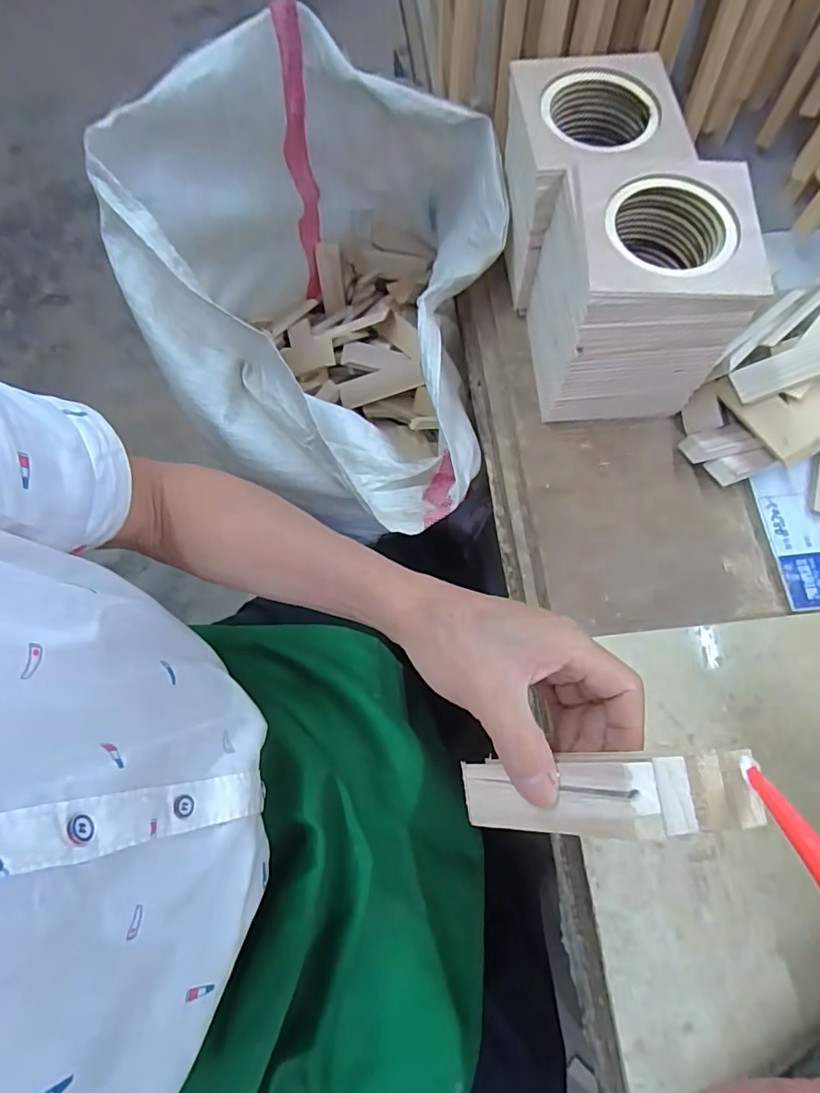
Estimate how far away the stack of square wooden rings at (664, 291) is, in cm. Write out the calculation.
Edge pixels: (648, 169), (648, 418)
Actual size ≈ 20.5 cm
Size in pixels = 418 − 169 = 249 px
Focal length ≈ 520 px
Distance = focal length × actual size / size in pixels = 520 × 20.5 / 249 = 42.8 cm
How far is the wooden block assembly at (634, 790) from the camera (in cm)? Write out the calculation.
Edge pixels: (465, 800), (758, 794)
Actual size ≈ 12.9 cm
Size in pixels = √((758 − 465)² + (800 − 794)²) = 293 px
Distance = focal length × actual size / size in pixels = 520 × 12.9 / 293 = 22.9 cm
